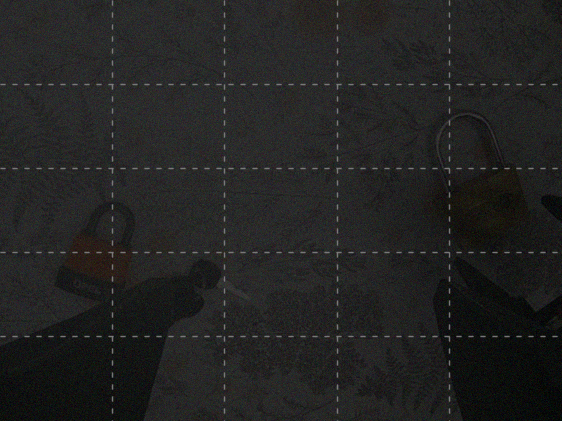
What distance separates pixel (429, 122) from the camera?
Roughly 0.366 m.

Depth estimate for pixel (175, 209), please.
Roughly 0.355 m.

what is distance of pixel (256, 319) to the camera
Roughly 0.377 m.

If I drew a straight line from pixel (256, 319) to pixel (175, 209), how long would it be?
Roughly 0.112 m.

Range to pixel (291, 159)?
Roughly 0.358 m.

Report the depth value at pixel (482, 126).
Roughly 0.367 m.

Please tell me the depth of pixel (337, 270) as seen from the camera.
Roughly 0.378 m.

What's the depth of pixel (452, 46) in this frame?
Roughly 0.358 m.

